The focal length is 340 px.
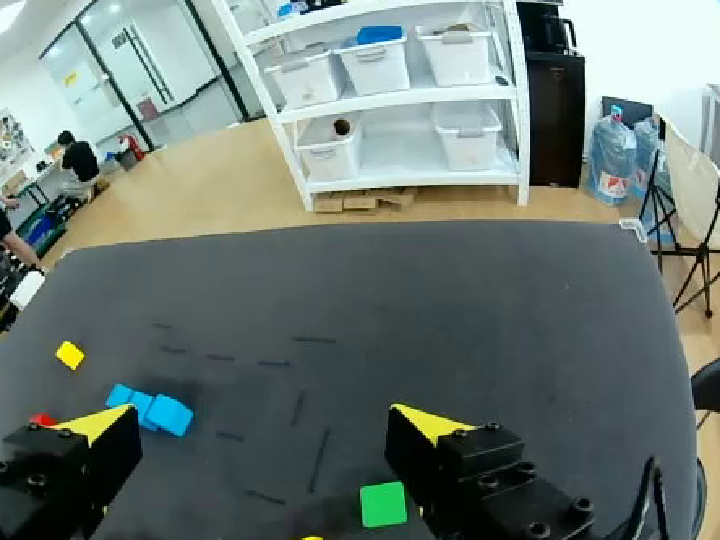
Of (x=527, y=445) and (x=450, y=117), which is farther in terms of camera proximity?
(x=450, y=117)

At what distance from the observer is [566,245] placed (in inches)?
14.09

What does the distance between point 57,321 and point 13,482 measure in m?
0.65

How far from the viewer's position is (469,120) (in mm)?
1445

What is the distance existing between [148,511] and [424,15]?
1.92 m

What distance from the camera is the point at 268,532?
0.675 ft

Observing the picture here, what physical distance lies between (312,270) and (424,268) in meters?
0.13

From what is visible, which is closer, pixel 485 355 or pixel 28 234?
pixel 485 355

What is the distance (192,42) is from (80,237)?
229.5 centimetres

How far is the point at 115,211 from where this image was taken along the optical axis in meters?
2.57

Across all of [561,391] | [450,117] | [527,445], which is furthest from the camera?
[450,117]

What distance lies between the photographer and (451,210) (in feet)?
5.15

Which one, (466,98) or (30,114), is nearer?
(466,98)

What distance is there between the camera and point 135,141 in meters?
3.32

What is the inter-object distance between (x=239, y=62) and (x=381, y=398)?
3515mm

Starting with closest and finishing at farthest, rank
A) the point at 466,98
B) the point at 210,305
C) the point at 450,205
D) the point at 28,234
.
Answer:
the point at 210,305 → the point at 466,98 → the point at 450,205 → the point at 28,234

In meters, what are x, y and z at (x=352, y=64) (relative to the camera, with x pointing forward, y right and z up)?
(1.210, 0.018, 0.827)

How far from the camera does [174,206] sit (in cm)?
227.1

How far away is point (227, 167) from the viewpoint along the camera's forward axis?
8.194 ft

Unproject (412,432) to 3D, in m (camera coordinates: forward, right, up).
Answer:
(0.093, 0.018, -0.047)

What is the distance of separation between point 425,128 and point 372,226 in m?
1.58

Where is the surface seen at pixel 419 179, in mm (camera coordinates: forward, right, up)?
(1536, 285, 414)

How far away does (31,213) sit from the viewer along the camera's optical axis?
2525 millimetres
